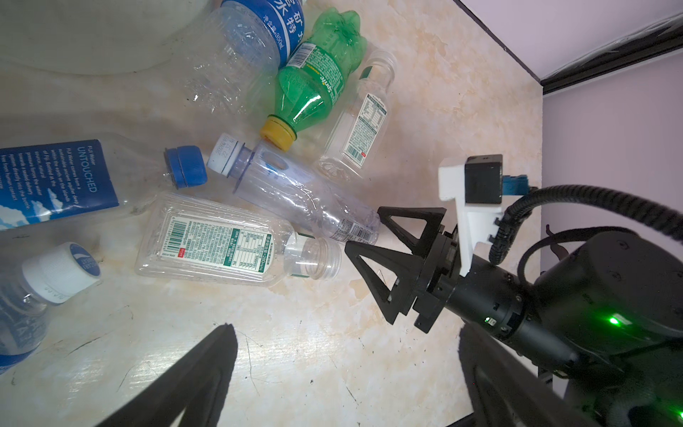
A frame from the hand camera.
[request] State the lateral offset of the green-white label at <221, 244> with respect to the gripper tips.
[reply] 0.090 m to the left
[request] What is the forward (approach-axis) distance from the jaw tips to the green-white label at <221, 244>?
[reply] Around 0.085 m
